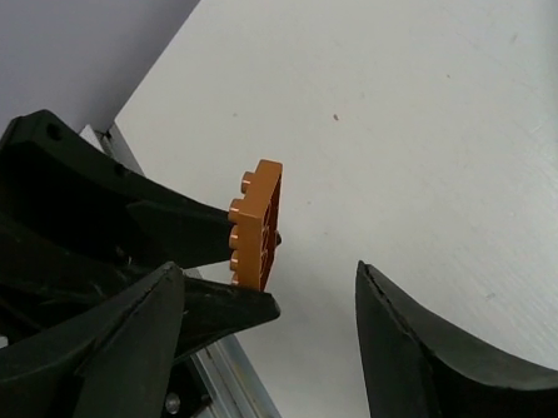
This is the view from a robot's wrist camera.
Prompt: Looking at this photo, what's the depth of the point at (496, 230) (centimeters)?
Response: 34.8 cm

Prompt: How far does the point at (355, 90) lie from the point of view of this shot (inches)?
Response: 17.2 in

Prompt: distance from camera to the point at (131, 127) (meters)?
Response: 0.617 m

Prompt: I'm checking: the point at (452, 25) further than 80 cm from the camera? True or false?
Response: False

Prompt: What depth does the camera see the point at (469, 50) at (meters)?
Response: 0.382 m

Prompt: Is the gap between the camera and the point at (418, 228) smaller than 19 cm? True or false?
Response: False

